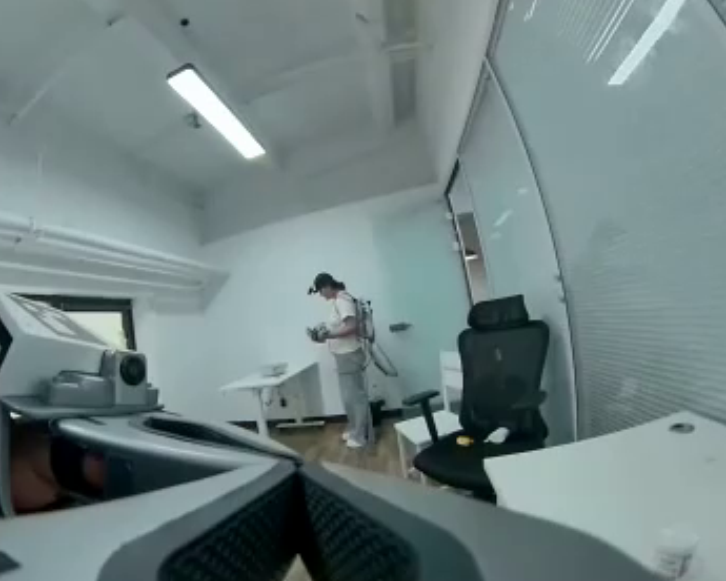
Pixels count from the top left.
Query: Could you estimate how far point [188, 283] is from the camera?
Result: Roughly 130.4 inches
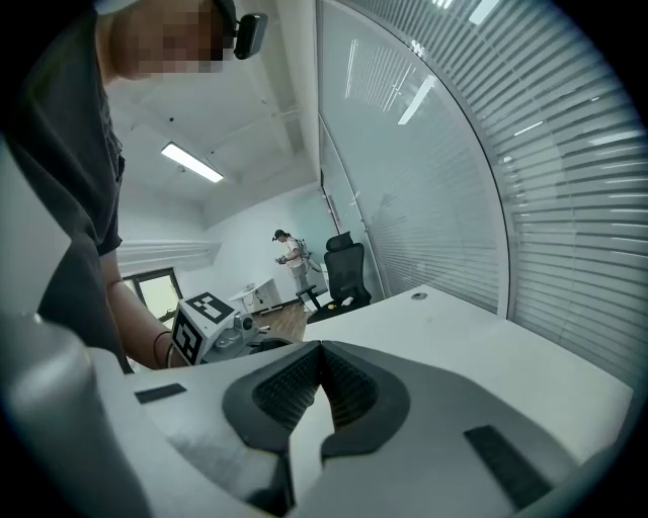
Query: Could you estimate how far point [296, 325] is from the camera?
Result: Roughly 91.8 inches
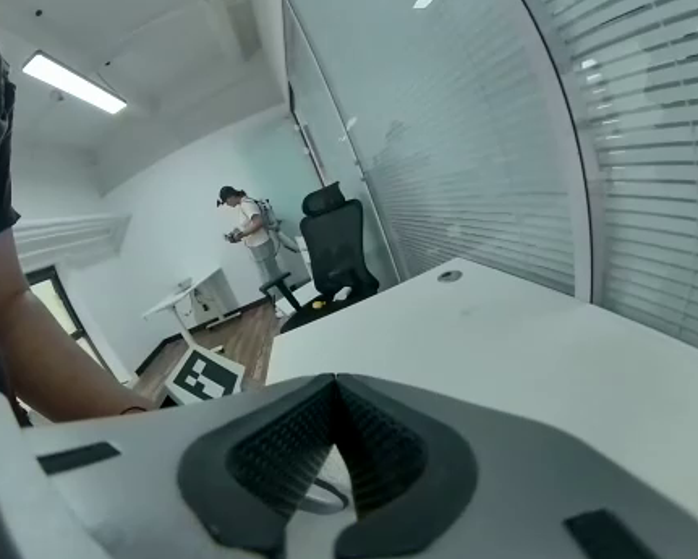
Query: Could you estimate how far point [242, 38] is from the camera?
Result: Roughly 79.8 inches
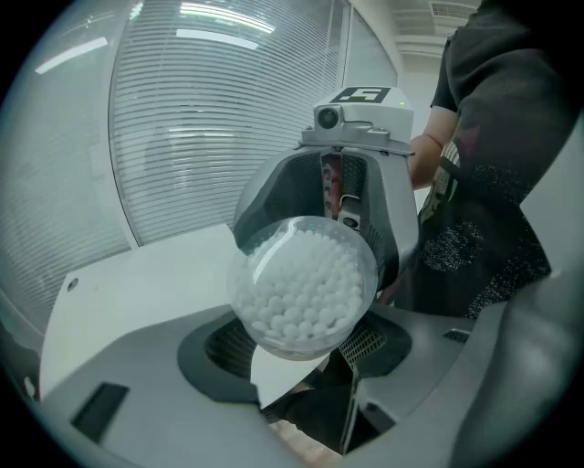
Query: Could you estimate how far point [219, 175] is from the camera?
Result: Roughly 19.3 inches
